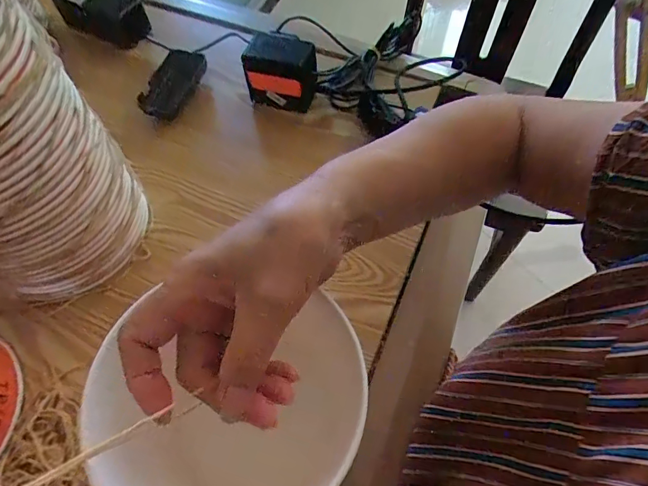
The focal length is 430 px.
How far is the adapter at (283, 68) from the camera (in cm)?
50.8
